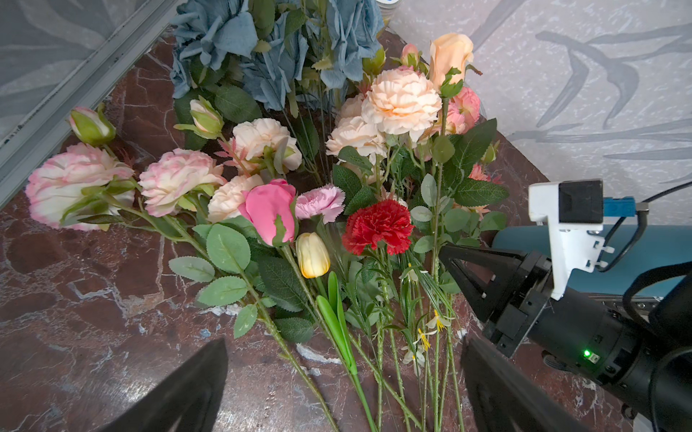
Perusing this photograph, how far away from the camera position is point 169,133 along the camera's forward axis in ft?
0.88

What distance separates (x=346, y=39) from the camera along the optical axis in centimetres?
20.5

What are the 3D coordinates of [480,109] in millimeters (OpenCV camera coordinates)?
(276, -200, 490)

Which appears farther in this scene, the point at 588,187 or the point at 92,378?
the point at 92,378

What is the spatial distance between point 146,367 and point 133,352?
18 millimetres

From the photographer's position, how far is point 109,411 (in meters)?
0.22

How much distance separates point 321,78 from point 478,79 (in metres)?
0.34

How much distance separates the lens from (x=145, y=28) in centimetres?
31.2

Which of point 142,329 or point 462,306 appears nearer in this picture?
point 142,329

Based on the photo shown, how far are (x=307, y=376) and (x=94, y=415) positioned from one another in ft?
0.65

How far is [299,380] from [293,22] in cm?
36.5

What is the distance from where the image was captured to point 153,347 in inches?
9.44

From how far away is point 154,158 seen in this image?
25.9 cm

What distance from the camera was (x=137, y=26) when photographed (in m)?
0.31

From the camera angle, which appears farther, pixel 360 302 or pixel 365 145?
pixel 360 302

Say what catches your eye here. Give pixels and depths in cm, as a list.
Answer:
- yellow tulip (313,253): 23.7 cm
- red carnation (378,228): 23.2 cm
- deep pink rosebud (269,213): 22.1 cm

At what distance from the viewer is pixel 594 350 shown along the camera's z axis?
18.7 cm

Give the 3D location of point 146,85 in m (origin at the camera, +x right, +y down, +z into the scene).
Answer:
(-0.218, -0.133, 0.265)
